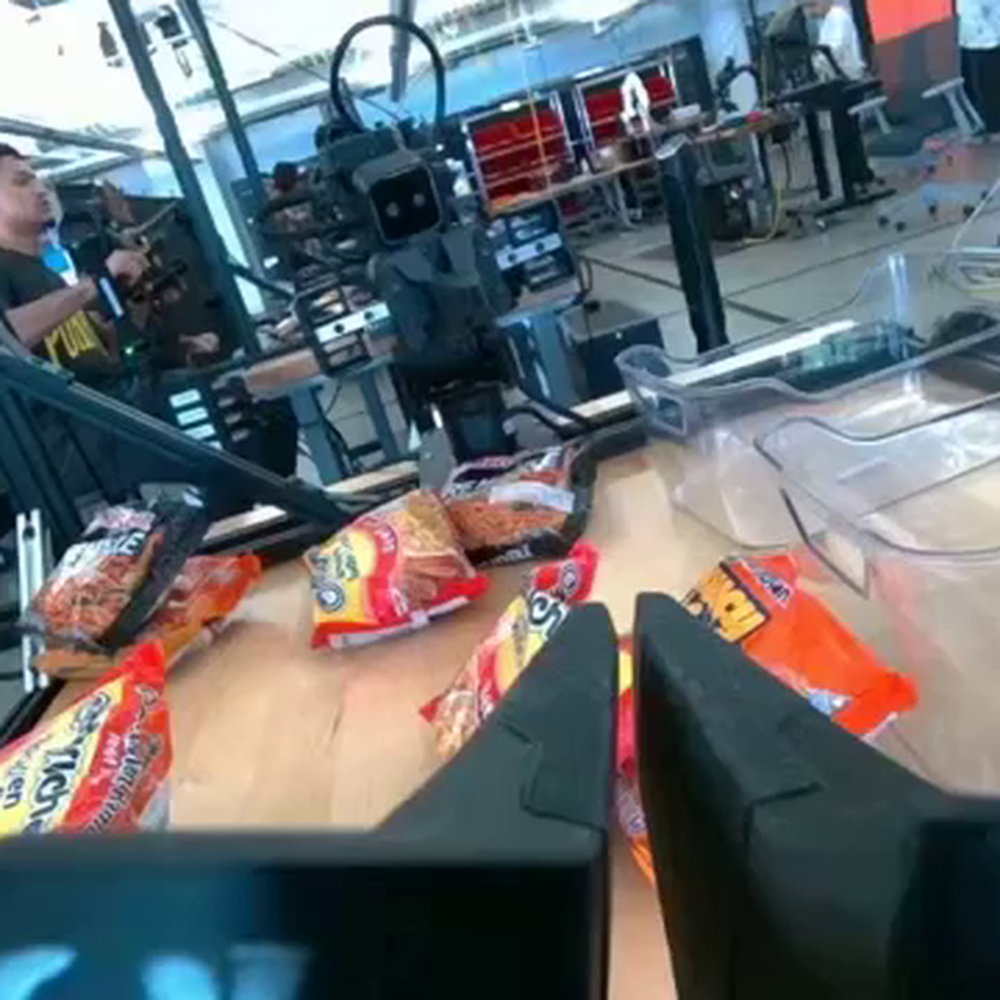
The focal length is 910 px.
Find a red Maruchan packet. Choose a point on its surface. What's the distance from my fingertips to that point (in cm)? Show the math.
Where the fingertips would meet: at (609, 657), depth ≈ 10.9 cm
Red Maruchan packet: at (393, 573), depth ≈ 57.2 cm
Ahead = object depth − fingertip depth = 57.2 − 10.9 = 46.3 cm
Right of the fingertips ≈ -9.2 cm
Down from the fingertips ≈ 2.6 cm
Total distance = √(ahead² + right² + down²) = √(46.3² + (-9.2)² + 2.6²) = 47.3 cm
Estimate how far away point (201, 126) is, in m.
3.683
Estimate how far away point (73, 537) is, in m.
0.729
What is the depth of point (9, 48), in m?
3.786
